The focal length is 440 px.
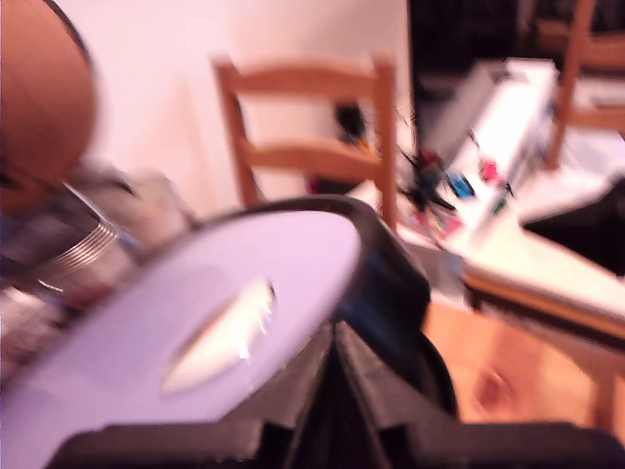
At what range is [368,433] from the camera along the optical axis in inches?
3.21

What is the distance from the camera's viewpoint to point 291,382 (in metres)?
0.09

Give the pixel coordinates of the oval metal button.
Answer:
(220, 338)

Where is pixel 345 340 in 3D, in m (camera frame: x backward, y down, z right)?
(-0.116, 0.028, 0.008)

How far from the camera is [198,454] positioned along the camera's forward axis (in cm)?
5.4

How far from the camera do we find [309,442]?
3.43 inches

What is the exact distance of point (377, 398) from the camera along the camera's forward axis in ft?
0.28

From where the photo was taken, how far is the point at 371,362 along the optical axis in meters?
0.10

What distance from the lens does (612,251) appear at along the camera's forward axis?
0.34 m

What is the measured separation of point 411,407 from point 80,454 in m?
0.06

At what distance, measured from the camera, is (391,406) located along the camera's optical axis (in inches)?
3.28

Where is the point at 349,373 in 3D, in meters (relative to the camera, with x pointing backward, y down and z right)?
(-0.100, 0.032, 0.007)
